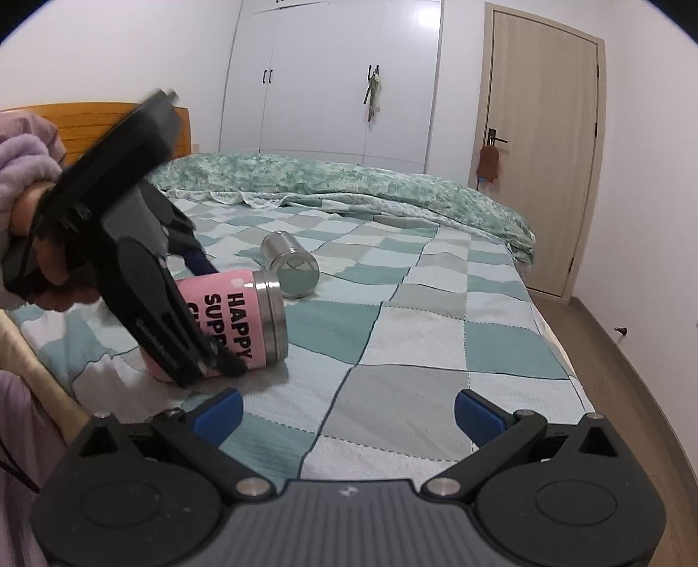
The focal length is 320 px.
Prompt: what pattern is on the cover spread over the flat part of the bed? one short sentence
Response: It has a patchwork of green, grey and white squares.

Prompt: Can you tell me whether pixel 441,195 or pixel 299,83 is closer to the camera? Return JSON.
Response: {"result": "pixel 441,195"}

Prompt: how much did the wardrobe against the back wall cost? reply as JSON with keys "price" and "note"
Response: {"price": null, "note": "can't tell the price from a photo"}

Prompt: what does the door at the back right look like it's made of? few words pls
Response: Light-coloured wood

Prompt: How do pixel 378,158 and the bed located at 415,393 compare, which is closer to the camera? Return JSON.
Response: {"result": "bed located at 415,393"}

